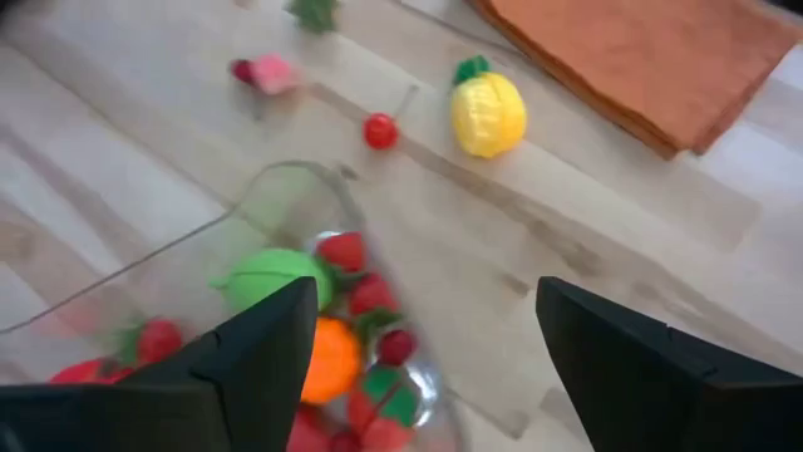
<question>For someone standing in front of the camera and facing it, is the orange cloth near 668,62 to their right or left?</question>
<answer>left</answer>
<question>Would packing the yellow toy pineapple away shrink the tally of items left of the gripper in the camera's view?</question>
<answer>no</answer>
<question>With 12 o'clock as straight ahead, which is closer to the direction of the orange cloth near 668,62 for a viewer in front of the camera looking back at it: 3 o'clock or 9 o'clock?</question>
<answer>9 o'clock</answer>
<question>Sweeping left in the camera image, does the gripper travel toward or away from the yellow toy pineapple?</question>
<answer>away from</answer>
